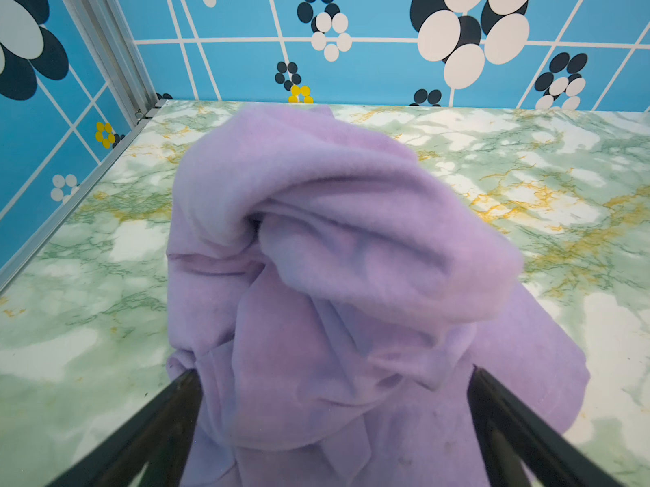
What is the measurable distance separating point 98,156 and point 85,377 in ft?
0.994

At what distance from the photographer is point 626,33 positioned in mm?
335

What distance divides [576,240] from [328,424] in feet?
0.832

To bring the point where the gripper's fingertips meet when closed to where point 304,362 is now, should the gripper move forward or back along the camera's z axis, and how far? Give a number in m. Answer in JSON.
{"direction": "forward", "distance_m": 0.021}

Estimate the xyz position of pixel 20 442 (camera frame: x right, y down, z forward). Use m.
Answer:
(-0.155, 0.094, 0.149)

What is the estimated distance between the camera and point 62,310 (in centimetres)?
19.1

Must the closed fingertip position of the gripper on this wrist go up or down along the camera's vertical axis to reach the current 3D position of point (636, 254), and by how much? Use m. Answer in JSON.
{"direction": "up", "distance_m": 0.037}

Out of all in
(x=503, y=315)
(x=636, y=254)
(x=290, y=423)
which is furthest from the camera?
(x=636, y=254)

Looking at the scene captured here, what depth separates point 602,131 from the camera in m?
0.338

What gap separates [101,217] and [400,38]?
394 mm

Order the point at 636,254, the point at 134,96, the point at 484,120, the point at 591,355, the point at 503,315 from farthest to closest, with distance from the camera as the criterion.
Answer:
the point at 134,96
the point at 484,120
the point at 636,254
the point at 591,355
the point at 503,315

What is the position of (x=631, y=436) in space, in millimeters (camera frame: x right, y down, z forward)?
(166, 98, 150)

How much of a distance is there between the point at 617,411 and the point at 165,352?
26.7 centimetres

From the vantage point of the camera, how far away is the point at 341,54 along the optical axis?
0.364 m

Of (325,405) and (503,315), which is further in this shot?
(503,315)

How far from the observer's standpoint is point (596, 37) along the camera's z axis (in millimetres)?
340

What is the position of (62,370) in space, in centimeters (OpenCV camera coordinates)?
(-15.4, 6.9, 16.9)

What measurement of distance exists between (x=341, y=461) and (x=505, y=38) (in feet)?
1.553

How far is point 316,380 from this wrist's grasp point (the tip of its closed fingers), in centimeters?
2.1

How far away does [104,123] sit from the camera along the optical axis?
36.1 cm

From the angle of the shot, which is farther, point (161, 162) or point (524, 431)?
point (161, 162)

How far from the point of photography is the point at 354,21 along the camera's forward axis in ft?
1.106

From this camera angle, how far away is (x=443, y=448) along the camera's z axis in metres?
0.131

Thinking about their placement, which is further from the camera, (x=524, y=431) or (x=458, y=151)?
(x=458, y=151)

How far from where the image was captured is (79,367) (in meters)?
0.171

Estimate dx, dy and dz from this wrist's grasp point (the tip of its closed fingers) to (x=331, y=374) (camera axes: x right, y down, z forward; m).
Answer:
(0.001, 0.005, 0.019)

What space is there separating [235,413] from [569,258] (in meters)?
0.263
